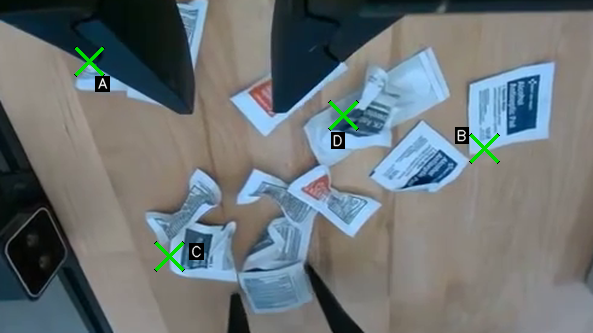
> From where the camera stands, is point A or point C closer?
Point A.
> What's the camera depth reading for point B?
About 26.5cm.
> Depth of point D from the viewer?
About 23.8cm.
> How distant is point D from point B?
About 10.1cm.
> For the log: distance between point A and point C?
About 23.1cm.
